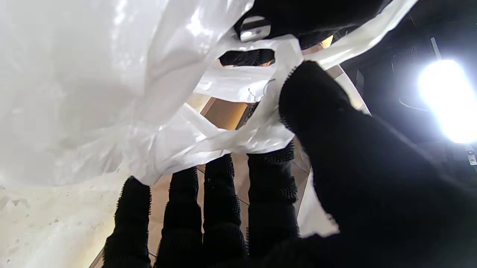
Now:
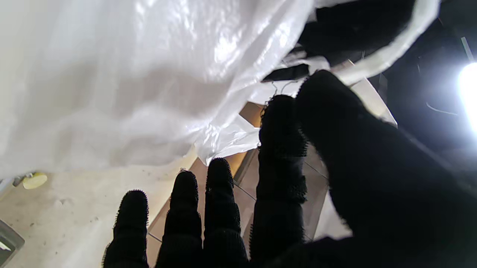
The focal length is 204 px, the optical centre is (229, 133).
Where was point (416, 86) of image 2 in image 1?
[390, 84]
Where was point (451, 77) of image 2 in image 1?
[421, 75]
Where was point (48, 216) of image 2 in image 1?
out of view
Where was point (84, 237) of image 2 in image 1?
[42, 242]
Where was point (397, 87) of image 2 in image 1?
[372, 84]
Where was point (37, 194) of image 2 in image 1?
out of view
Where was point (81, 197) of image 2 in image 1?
[38, 197]
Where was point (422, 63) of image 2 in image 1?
[396, 62]
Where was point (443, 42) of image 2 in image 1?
[415, 42]
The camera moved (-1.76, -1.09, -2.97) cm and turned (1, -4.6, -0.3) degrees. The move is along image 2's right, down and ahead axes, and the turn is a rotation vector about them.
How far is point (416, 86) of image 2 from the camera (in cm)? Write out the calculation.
Same point in image 1: (390, 84)
Lens distortion: small
Corrected for the turn = (390, 84) rotated by (-1, 4.6, 0.3) degrees = (418, 85)
Shift in x = 418 − 416 = 2 px, too small to triangulate
Depth by eye ≈ 252.4 cm
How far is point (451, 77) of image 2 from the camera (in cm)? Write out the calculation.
Same point in image 1: (421, 75)
Lens distortion: too large to triangulate
Depth by eye ≈ 224.3 cm
